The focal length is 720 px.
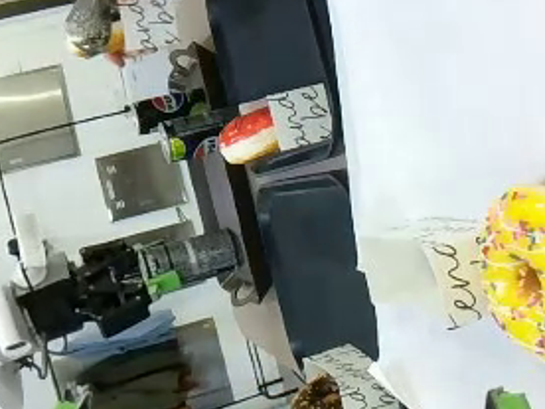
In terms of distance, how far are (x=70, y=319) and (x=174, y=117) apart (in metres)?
0.396

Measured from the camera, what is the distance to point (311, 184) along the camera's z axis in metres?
0.715

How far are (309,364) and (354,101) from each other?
32.3 cm

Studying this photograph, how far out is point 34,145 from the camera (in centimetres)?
447.8

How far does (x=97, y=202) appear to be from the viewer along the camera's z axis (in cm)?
460.5

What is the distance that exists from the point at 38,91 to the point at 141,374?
1.986 metres

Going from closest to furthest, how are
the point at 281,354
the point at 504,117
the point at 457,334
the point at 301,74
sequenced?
the point at 504,117
the point at 457,334
the point at 301,74
the point at 281,354

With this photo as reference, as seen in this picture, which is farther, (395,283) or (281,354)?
(281,354)

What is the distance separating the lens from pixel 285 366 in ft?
3.287

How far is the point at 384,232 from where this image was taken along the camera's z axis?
0.505 meters

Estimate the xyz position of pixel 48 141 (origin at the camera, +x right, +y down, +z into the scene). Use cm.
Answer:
(-146.2, -41.8, 450.4)

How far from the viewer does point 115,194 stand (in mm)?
4640

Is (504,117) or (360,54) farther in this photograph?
(360,54)

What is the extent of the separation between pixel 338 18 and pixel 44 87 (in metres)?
4.308

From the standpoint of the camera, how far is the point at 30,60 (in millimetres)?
4459

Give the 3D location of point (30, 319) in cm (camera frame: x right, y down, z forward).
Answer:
(-26.1, 12.3, 73.5)

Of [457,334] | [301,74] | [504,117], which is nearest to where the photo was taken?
[504,117]

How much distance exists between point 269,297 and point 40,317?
344 mm

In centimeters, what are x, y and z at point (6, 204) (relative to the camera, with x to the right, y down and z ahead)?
(-172.7, -0.7, 443.7)

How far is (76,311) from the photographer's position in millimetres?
750

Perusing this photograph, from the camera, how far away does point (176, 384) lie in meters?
4.687

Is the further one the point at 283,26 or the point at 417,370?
the point at 283,26

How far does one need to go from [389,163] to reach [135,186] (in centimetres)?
429.4
